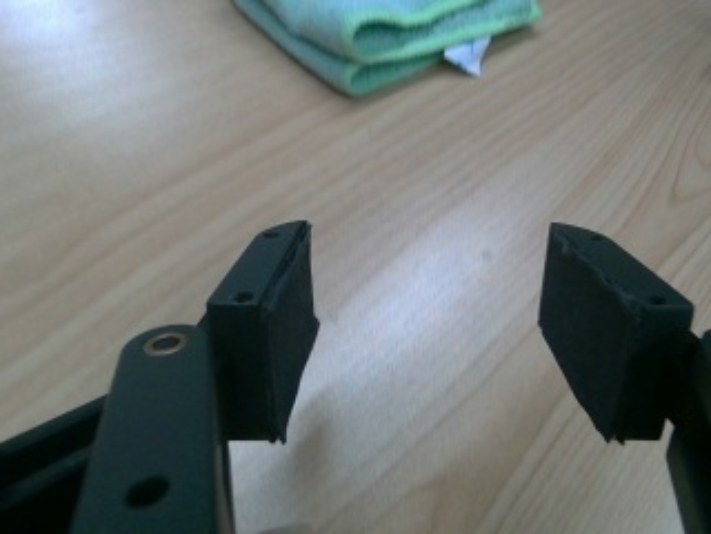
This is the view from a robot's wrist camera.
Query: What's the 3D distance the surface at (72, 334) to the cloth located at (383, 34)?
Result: 0.155 m
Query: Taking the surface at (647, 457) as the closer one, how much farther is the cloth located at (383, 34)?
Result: 0.073 m
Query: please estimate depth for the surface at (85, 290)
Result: 0.150 m
